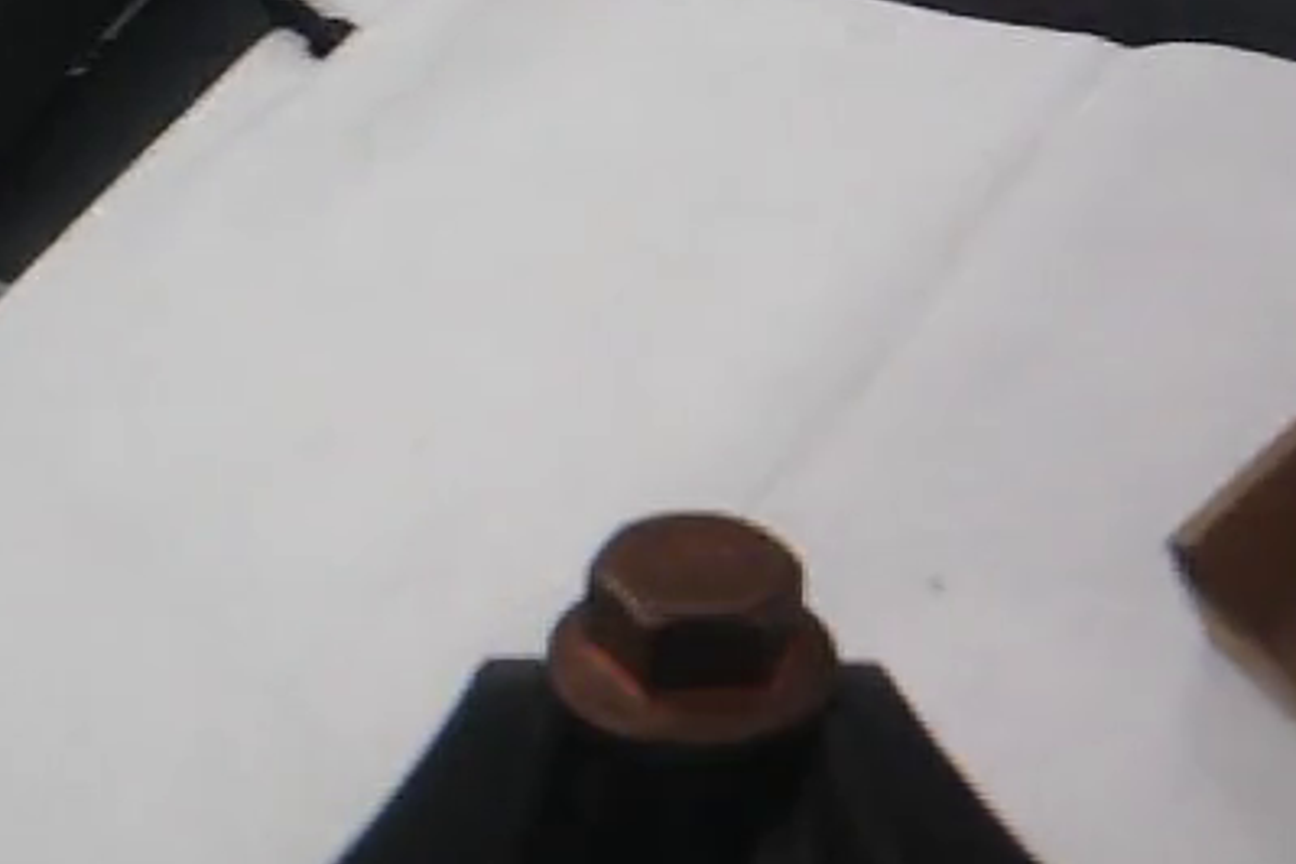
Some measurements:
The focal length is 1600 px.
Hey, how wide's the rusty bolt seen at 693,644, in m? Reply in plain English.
Measured across, the rusty bolt seen at 693,644 comes to 0.019 m.
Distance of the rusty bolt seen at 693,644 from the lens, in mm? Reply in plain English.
The rusty bolt seen at 693,644 has a depth from the camera of 107 mm.
